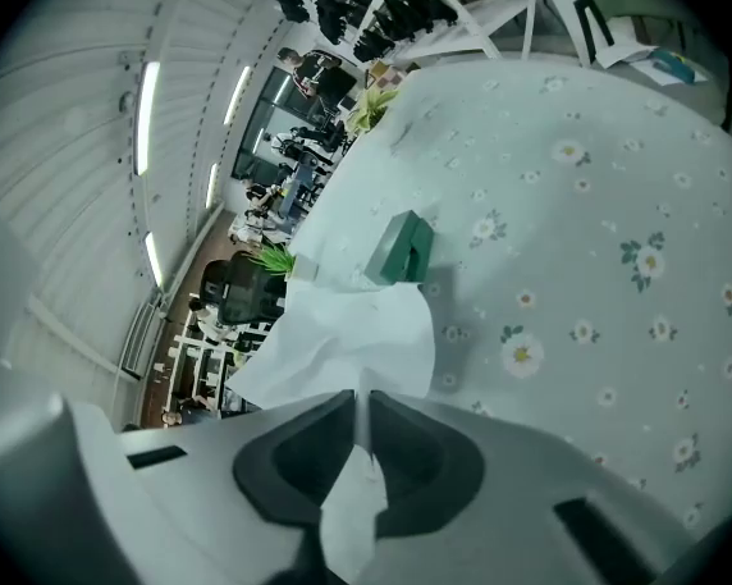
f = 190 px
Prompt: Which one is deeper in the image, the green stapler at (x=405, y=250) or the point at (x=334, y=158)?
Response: the point at (x=334, y=158)

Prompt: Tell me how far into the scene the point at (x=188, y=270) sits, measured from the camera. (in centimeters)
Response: Depth: 378.5 centimeters.

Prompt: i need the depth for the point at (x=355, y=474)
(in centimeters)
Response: I'd say 14.2 centimeters.

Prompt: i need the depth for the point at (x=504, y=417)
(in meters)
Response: Maybe 0.078 meters.

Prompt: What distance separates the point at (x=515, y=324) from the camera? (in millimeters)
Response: Estimated at 90 millimeters.

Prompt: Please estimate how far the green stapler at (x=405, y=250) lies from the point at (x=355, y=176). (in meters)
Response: I get 0.291 meters.

